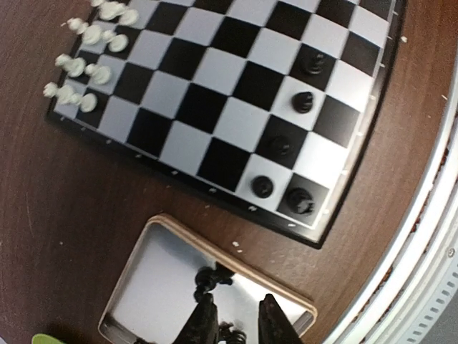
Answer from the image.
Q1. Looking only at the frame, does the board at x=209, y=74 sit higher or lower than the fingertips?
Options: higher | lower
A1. higher

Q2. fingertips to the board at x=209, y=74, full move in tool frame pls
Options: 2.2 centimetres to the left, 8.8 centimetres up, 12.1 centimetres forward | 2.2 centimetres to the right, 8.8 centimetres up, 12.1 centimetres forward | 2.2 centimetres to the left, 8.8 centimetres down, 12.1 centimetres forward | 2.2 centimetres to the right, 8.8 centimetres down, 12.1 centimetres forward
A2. 2.2 centimetres to the left, 8.8 centimetres up, 12.1 centimetres forward

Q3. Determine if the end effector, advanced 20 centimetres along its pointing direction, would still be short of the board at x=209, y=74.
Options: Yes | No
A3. No

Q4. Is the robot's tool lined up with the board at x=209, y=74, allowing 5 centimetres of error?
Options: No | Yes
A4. No

